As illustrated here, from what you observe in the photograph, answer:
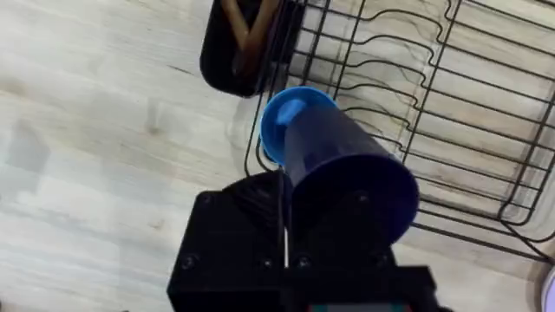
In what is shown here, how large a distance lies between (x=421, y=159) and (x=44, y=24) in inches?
19.69

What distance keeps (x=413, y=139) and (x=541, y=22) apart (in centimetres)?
21.1

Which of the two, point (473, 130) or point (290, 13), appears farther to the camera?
point (473, 130)

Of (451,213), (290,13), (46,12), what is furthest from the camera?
(451,213)

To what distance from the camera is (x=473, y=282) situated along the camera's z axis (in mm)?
461

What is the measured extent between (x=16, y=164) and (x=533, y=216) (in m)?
0.70

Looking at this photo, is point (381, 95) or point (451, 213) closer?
point (381, 95)

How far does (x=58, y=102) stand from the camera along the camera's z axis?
398 millimetres

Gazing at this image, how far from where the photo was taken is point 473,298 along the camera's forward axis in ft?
1.53

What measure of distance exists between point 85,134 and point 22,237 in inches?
6.75

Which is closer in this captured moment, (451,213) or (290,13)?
(290,13)

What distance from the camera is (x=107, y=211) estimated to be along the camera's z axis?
426 mm

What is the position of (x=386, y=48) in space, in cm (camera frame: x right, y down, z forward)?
(13.1, -12.9, 39.6)

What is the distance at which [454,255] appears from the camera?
17.79 inches

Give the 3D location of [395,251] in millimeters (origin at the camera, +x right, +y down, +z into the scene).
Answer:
(162, 142, 449)

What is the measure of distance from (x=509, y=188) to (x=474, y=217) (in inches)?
2.34

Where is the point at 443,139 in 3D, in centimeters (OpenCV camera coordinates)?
(21.3, -1.5, 41.7)

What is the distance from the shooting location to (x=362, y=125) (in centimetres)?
41.3

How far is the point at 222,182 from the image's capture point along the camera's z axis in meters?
0.42

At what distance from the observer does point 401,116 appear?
16.23 inches

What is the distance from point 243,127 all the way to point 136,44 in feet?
0.54

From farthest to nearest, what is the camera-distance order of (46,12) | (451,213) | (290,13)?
1. (451,213)
2. (46,12)
3. (290,13)

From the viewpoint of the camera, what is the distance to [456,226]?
0.44 meters
